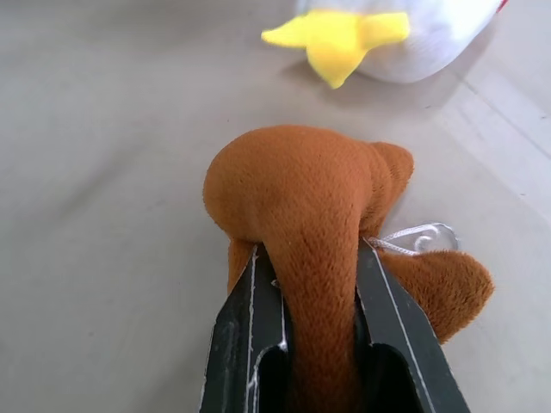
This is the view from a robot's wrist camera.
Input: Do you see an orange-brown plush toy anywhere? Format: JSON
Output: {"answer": true}
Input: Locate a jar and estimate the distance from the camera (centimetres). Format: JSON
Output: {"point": null, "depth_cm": null}
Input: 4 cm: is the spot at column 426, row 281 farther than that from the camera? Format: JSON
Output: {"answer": true}
